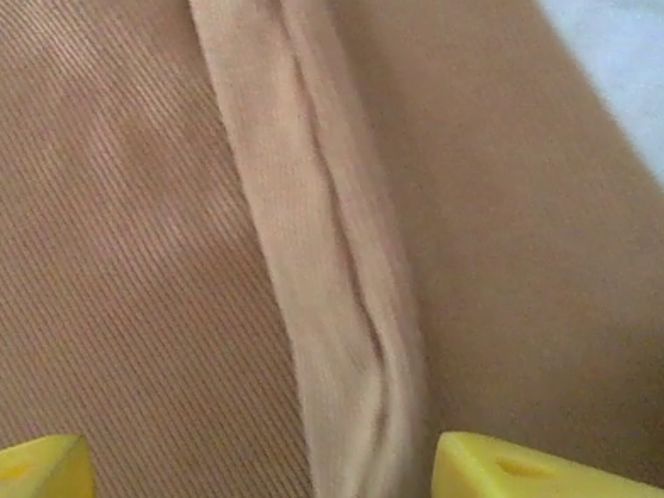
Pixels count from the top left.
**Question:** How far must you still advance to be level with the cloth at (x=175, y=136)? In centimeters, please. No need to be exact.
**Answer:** 7cm

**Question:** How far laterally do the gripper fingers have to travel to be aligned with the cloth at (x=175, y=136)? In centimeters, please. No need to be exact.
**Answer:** 2cm to the left

